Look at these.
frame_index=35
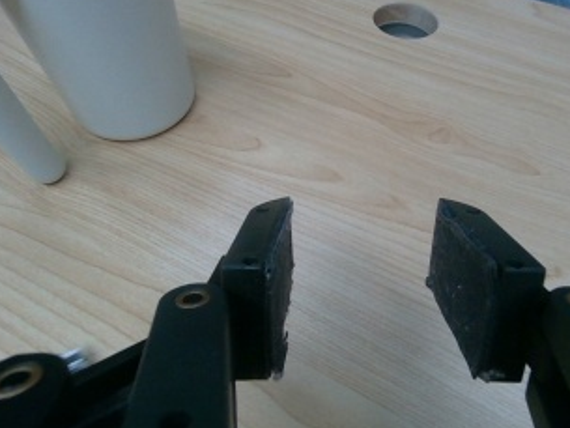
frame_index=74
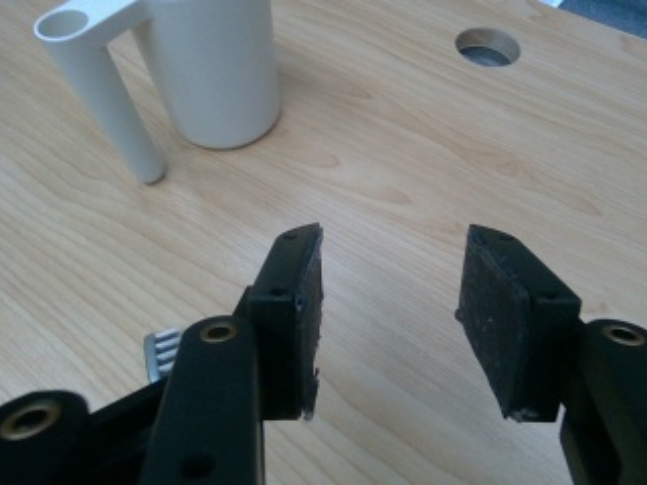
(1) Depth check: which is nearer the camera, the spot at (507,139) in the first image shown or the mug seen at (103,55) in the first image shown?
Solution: The mug seen at (103,55) in the first image shown.
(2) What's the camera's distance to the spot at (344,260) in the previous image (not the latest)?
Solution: 18.9 cm.
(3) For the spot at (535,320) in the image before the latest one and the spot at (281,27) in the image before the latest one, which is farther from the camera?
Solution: The spot at (281,27) in the image before the latest one.
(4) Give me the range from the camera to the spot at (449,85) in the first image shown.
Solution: 25.7 cm.
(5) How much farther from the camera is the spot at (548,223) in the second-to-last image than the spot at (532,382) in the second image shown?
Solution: 11.7 cm.
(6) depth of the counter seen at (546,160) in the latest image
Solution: 26.6 cm.
